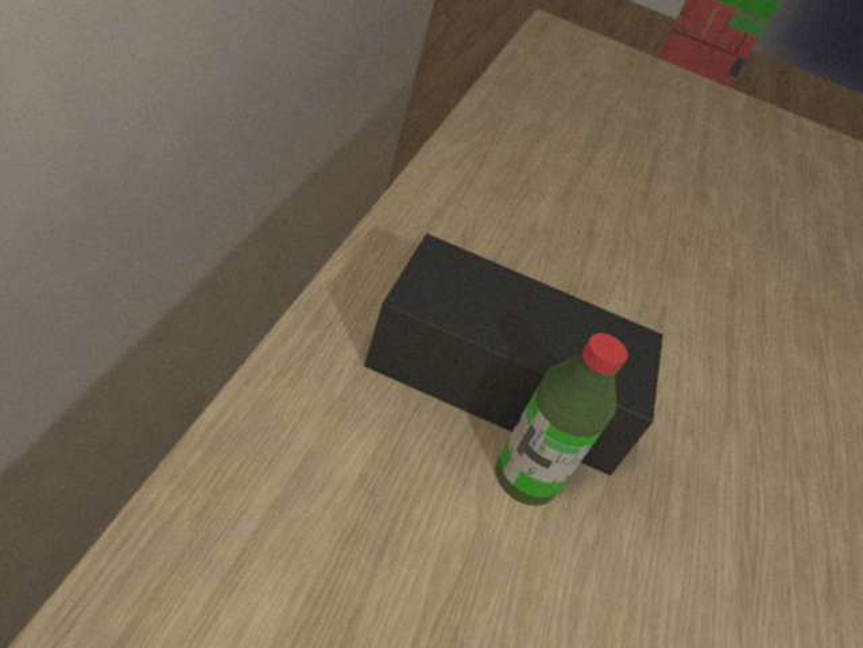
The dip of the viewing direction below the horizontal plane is 43°.
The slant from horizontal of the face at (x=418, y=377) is 90°.
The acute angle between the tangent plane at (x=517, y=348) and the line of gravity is 90°.
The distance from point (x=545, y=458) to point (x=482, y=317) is 142 mm.
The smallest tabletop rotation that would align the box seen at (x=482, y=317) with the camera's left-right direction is 19°.
